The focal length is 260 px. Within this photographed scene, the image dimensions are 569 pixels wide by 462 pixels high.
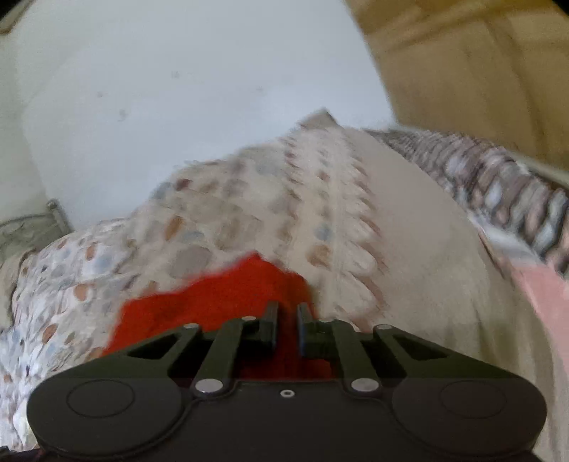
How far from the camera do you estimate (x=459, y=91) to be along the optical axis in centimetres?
58.7

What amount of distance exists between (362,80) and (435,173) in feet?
3.374

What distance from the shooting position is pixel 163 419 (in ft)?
0.138

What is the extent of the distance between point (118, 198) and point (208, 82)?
3.039 ft

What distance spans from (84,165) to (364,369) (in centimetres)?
196.2

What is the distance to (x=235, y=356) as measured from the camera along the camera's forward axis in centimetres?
7.1

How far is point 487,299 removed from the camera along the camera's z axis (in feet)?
0.503

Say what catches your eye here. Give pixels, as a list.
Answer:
- red cloth [213, 302]

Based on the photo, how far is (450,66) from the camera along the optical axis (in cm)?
55.4

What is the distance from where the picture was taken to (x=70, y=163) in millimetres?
1320

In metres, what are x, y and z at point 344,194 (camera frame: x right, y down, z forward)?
(0.080, -0.073, 0.370)

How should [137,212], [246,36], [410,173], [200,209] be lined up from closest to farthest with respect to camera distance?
[410,173] < [200,209] < [137,212] < [246,36]

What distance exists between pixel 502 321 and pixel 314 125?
3.483 ft

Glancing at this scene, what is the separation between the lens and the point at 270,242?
36.6 centimetres

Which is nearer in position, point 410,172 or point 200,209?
point 410,172

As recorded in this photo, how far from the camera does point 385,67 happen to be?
996 millimetres

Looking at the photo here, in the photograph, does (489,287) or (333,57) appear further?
(333,57)

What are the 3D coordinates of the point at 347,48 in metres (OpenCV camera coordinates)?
(0.305, -1.011, 1.067)
